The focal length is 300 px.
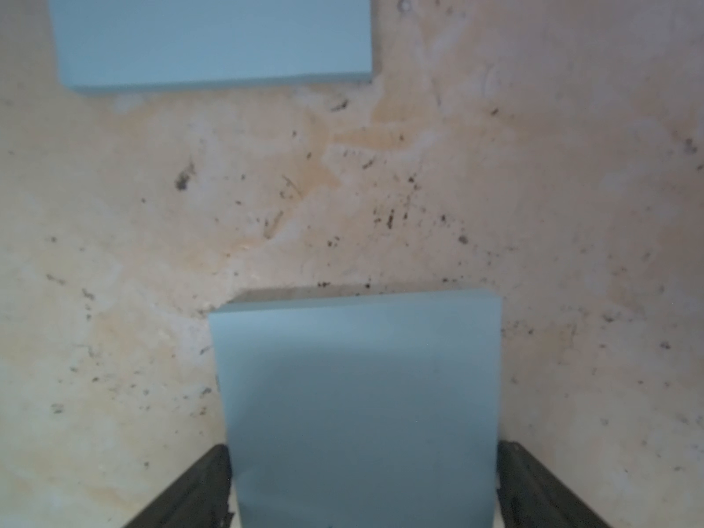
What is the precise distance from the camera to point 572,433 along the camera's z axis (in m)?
0.086

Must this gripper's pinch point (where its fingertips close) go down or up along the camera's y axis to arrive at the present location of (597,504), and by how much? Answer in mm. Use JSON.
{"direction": "down", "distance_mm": 19}

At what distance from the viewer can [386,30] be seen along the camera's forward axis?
74 mm

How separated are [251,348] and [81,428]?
7.1cm

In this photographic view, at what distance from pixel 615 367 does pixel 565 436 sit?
0.082 ft

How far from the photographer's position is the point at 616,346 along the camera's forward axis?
82 millimetres

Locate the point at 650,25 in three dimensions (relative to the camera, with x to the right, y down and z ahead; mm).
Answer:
(73, -54, 70)

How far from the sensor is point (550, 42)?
0.238 ft

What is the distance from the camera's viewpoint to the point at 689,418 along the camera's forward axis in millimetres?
84

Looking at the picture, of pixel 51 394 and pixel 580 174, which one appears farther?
pixel 51 394

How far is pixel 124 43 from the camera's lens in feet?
0.251

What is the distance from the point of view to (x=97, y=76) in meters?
0.078

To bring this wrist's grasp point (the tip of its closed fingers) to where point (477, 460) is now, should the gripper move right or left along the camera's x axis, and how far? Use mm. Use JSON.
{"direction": "right", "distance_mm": 29}

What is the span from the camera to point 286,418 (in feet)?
0.260

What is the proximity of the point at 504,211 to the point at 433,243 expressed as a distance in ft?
0.068

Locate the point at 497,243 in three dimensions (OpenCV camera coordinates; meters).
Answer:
(0.041, -0.005, 0.080)

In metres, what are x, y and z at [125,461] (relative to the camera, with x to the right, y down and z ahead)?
(-0.074, 0.060, 0.099)

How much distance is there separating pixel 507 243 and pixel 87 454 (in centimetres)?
14.6

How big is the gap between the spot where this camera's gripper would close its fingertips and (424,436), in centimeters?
2.3

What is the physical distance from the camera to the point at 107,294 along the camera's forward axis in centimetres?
9.0

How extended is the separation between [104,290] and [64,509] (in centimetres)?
7.7

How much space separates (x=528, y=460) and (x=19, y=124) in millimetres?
161

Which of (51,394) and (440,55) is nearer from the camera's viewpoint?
(440,55)

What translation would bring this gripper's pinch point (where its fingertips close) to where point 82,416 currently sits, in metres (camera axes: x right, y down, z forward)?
(-0.091, -0.009, 0.004)

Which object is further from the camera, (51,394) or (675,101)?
(51,394)
